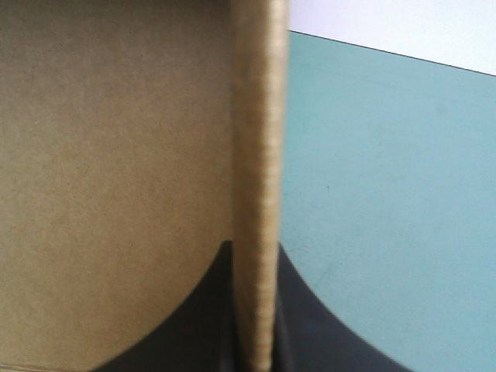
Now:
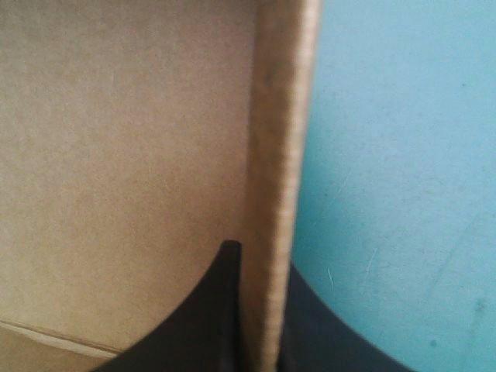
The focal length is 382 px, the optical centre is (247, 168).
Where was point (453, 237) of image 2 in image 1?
[314, 271]
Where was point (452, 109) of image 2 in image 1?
[317, 198]
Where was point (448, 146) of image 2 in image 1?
[314, 218]
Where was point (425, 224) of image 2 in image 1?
[299, 262]
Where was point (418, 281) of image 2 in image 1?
hidden
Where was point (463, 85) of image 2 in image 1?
[324, 186]
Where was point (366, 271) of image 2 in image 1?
hidden
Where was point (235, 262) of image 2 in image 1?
on the gripper
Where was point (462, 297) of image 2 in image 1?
hidden
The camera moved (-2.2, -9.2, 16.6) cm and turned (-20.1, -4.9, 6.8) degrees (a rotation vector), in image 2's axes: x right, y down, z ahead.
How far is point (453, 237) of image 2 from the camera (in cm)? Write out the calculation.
Match in image 1: (314, 271)
Lens distortion: small
Without the rotation = (314, 271) rotated by (20.1, 4.9, -6.8) degrees = (350, 125)
Disparity in y = 125 - 237 = -112 px
Pixels from centre = 125 - 168 = -43 px
Depth = (focal length × move down - pixels from centre × move ahead) / disparity = (382 × (-9.2) - (-43) × 16.6) / (-112) = (-3514.4 - (-713.8)) / (-112) = -2800.6 / (-112) = 25.0 cm
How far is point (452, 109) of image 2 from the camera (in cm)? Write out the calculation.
Match in image 1: (317, 198)
Lens distortion: small
Without the rotation = (317, 198) rotated by (20.1, 4.9, -6.8) degrees = (350, 49)
Disparity in x = 350 - 452 = -102 px
Pixels from centre = 350 - 247 = 103 px
Depth = (focal length × move right - pixels from centre × move ahead) / disparity = (382 × (-2.2) - 103 × 16.6) / (-102) = (-840.4 - 1709.8) / (-102) = -2550.2 / (-102) = 25.0 cm
